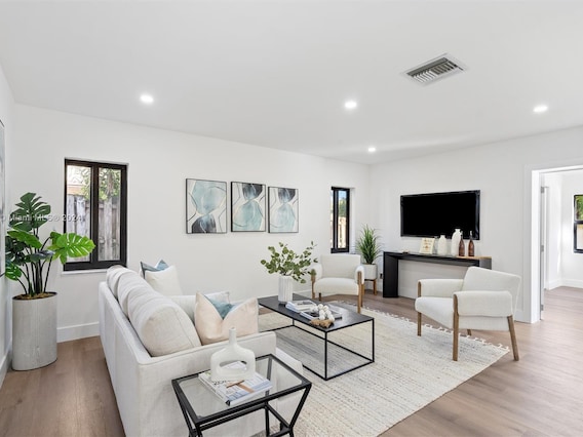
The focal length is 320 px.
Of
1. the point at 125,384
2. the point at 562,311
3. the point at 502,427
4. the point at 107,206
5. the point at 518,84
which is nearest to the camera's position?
the point at 125,384

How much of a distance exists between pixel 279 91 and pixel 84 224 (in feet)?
9.10

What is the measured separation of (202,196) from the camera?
14.6ft

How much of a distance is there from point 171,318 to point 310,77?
86.1 inches

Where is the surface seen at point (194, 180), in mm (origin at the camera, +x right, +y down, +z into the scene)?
(-1347, -532, 4395)

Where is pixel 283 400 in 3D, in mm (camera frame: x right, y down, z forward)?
(-47, 1030, 1819)

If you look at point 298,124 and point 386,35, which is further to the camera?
point 298,124

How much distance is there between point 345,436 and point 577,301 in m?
5.90

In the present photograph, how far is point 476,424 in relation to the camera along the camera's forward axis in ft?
7.14

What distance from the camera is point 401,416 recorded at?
2226mm

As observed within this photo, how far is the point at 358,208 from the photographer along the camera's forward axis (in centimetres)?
658

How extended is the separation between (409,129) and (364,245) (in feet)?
8.41

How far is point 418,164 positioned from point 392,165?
55cm

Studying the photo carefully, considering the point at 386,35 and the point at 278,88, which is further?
the point at 278,88

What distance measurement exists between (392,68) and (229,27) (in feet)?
4.35

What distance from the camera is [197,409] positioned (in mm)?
1360

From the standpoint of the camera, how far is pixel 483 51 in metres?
2.37

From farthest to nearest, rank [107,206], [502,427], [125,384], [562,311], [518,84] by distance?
[562,311] > [107,206] > [518,84] > [502,427] > [125,384]

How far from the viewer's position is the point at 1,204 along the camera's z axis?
8.17 ft

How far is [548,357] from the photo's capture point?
3.30 meters

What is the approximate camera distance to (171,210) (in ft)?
13.8

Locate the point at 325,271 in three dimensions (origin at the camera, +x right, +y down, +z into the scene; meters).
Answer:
(0.55, 0.87, 5.31)

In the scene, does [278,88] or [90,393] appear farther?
[278,88]
